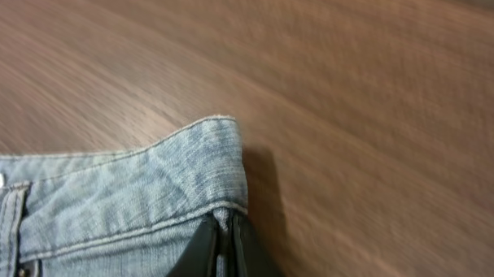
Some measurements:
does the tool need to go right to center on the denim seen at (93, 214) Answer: no
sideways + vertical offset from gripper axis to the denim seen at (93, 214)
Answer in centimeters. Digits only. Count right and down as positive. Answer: -7.1, 2.5
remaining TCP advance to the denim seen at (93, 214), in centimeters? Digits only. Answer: 3.3
